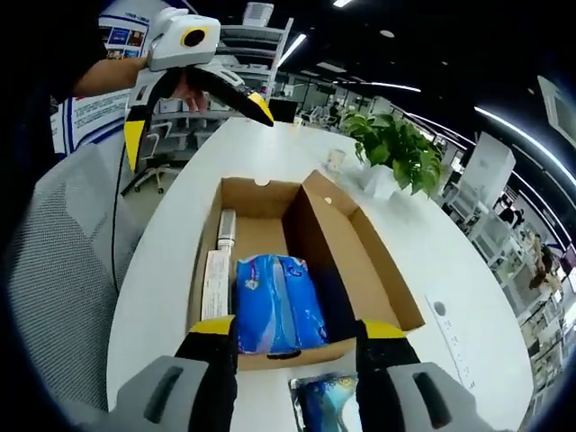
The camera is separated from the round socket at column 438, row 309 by 305 mm.
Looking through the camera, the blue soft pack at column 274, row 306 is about 192 mm away.
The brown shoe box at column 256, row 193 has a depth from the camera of 348 mm.
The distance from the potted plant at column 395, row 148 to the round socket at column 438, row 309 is 457 mm.
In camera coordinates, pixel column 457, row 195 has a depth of 2260 mm.
